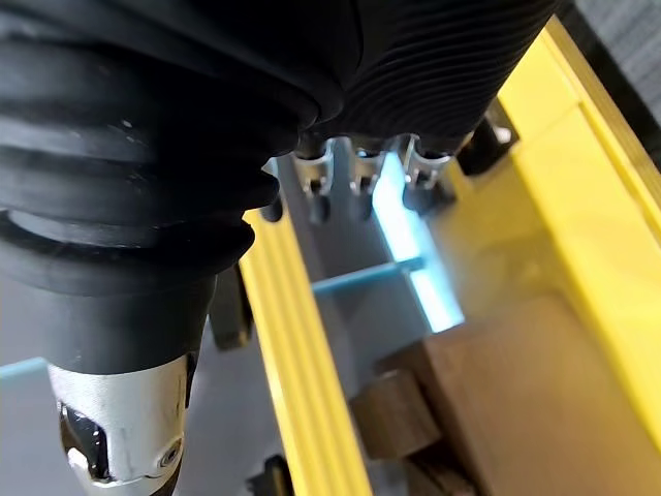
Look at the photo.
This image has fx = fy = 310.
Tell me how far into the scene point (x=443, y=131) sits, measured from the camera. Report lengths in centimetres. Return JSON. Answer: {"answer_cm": 9}
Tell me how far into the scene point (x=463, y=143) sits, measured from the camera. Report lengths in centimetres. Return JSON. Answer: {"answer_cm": 11}
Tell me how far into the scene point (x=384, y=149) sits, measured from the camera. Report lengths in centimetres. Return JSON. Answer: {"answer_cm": 13}
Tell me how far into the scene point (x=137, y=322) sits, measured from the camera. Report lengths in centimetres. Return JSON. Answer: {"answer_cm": 6}
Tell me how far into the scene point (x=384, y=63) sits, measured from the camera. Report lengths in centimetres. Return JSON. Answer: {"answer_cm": 7}
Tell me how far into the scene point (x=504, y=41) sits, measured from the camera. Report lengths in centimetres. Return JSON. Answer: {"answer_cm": 6}
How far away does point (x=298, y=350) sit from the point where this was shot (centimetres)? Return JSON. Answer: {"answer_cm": 28}
